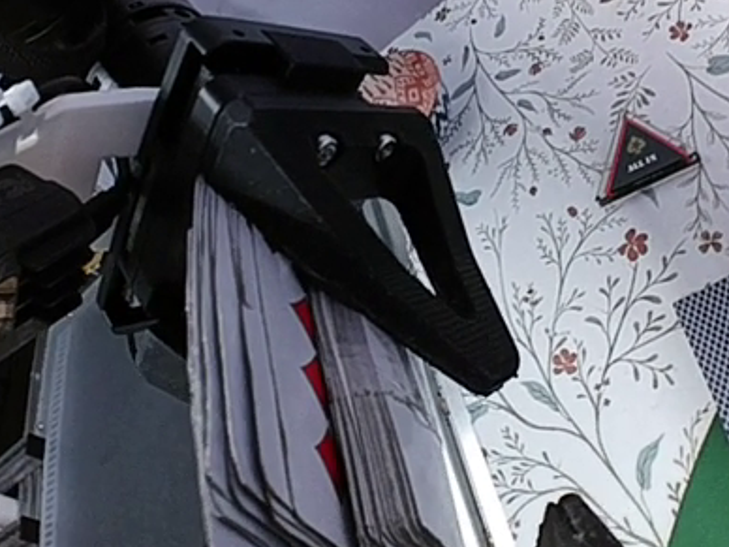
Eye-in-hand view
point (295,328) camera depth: 12.0 centimetres.
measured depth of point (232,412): 9.3 centimetres.
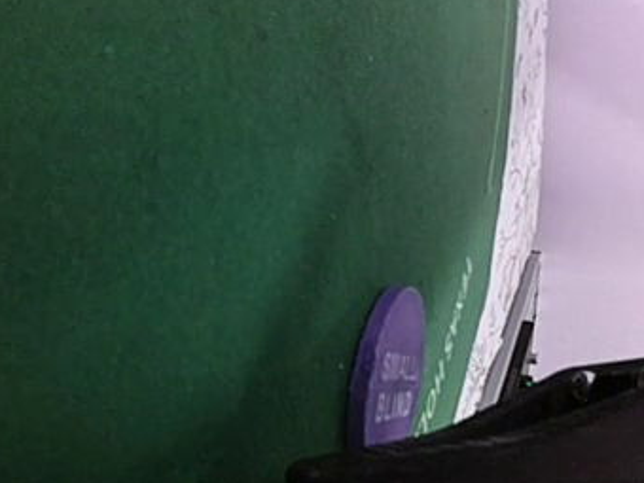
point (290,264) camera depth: 9.8 centimetres.
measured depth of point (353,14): 10.9 centimetres.
